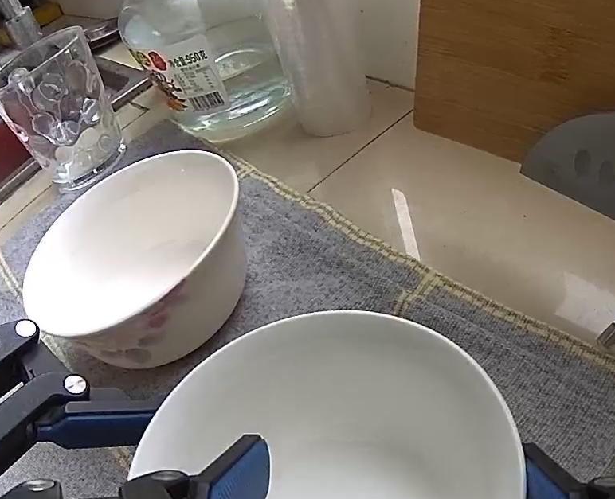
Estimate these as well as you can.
[request] What distance is the surface at (x=221, y=28) from the camera at?
A: 0.165 m
B: 0.336 m
C: 0.236 m
[reply] B
[request] What depth does the camera see the surface at (x=423, y=51) at?
A: 0.229 m
B: 0.106 m
C: 0.496 m
D: 0.049 m
[reply] A
[request] From where the camera is, is the surface at (x=245, y=306) the more distant one compared to the surface at (x=527, y=476)?
A: Yes
B: No
[reply] A
[request] Can you measure the surface at (x=568, y=60) to the surface at (x=527, y=476)?
A: 0.289 m
B: 0.142 m
[reply] B
[request] Looking at this photo, what's the depth of the surface at (x=568, y=60)?
A: 0.184 m
B: 0.327 m
[reply] A
[request] Can you tell how far the surface at (x=556, y=68) is from the camera?
A: 0.109 m
B: 0.189 m
[reply] B
